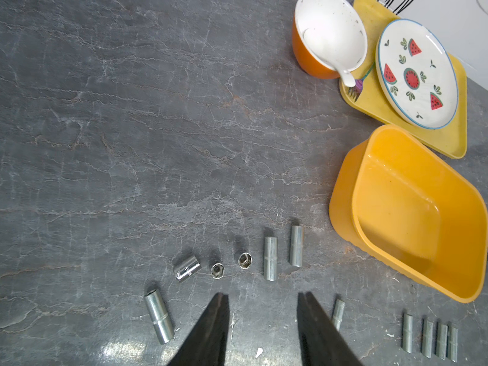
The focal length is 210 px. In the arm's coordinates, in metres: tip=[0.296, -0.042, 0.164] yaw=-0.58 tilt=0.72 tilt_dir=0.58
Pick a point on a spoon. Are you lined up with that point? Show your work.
Spoon: at (313, 38)
Going straight down, the gripper lands at: (217, 255)
Offset right in the picture ≈ 0.136 m
Offset up in the picture ≈ 0.302 m
Picture right, in the arm's axes = (cos(yaw), sin(yaw)) = (cos(-0.58), sin(-0.58)) = (0.836, -0.548)
Picture up, in the arm's axes = (-sin(yaw), cos(yaw)) = (0.548, 0.836)
Move = offset right × picture right + offset up × picture up = 0.136 × (0.836, -0.548) + 0.302 × (0.548, 0.836) = (0.279, 0.178) m
New position = tip + move = (0.296, -0.042) + (0.279, 0.178) = (0.575, 0.136) m
Distance to move = √(0.279² + 0.178²) = 0.331 m
Lined up (within 0.02 m)? 0.331 ≥ 0.02, so no
